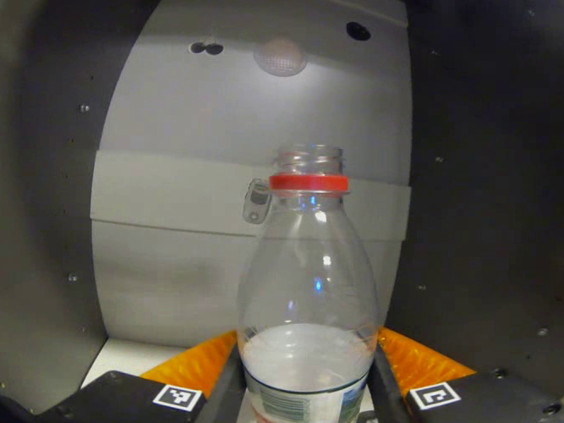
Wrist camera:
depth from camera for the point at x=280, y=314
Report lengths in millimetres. 91 mm or so.
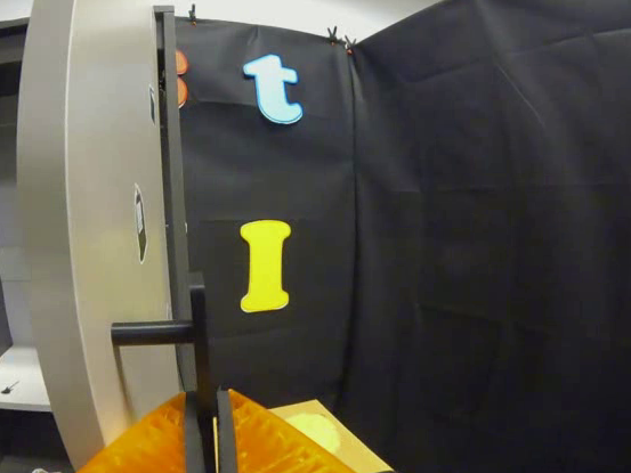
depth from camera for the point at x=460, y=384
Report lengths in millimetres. 911 mm or so.
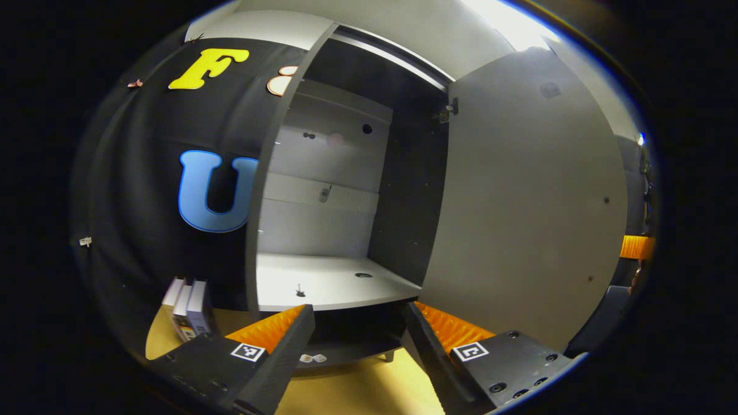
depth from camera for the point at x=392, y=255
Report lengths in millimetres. 547 mm or so.
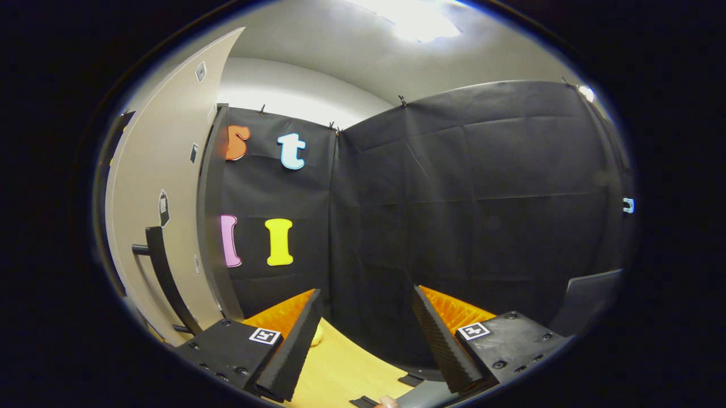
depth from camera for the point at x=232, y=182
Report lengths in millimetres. 748 mm or so.
